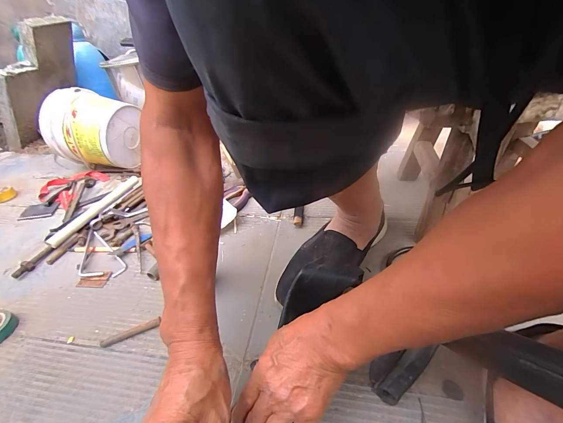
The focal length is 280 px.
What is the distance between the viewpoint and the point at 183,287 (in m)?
0.262

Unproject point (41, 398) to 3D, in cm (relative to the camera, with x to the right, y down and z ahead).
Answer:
(-29.4, 22.9, 33.7)

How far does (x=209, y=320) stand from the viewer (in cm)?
26.7

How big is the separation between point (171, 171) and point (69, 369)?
12.39 inches

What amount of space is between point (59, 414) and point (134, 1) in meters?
0.440

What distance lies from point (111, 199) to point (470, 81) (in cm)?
68.6

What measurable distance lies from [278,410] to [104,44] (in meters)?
1.343

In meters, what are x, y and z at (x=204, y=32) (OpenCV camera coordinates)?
(-0.035, -0.082, 0.126)

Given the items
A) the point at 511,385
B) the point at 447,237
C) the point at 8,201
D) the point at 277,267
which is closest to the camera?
the point at 447,237

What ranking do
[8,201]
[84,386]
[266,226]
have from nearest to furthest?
1. [84,386]
2. [266,226]
3. [8,201]

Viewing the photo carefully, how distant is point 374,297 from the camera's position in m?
0.208

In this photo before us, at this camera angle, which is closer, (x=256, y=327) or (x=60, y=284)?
(x=256, y=327)

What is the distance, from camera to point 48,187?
2.337 ft

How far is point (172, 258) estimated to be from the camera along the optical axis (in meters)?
0.271

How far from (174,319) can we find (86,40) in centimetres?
122.5

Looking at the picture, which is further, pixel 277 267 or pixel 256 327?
pixel 277 267

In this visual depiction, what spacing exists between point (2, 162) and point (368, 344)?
1149 millimetres

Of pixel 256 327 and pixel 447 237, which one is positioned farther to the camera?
pixel 256 327

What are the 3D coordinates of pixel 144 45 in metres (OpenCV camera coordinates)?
(-0.115, -0.140, 0.232)

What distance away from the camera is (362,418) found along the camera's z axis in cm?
30.1

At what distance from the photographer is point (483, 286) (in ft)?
0.481

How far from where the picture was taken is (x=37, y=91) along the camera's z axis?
864 millimetres

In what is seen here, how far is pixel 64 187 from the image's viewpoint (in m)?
0.732
